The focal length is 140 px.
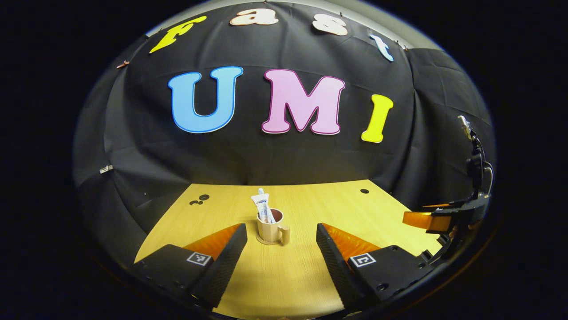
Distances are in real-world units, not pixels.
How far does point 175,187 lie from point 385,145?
1.22 metres

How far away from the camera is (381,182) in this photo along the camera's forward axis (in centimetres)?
80.9

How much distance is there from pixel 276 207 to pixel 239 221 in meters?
0.17

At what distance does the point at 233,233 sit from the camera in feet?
0.40

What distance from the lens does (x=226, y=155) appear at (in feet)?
1.97

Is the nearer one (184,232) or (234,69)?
(184,232)

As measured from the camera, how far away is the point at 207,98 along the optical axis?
0.45 metres

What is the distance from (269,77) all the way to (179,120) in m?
0.42

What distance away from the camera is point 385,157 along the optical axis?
0.72 metres

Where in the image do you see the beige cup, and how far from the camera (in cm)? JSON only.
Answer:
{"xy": [271, 230], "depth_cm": 34.4}

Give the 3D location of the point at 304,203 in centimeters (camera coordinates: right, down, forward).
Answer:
(8.8, 19.8, 58.3)

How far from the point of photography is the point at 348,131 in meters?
0.62

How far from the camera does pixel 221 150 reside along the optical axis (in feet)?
1.92

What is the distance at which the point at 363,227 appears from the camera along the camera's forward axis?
0.39 meters

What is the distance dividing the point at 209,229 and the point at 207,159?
0.36m

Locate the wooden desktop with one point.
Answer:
(284,284)

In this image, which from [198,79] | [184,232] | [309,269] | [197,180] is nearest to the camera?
[309,269]

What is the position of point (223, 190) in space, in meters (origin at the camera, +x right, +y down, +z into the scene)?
(-0.300, 0.156, 0.646)

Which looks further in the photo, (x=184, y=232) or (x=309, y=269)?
(x=184, y=232)
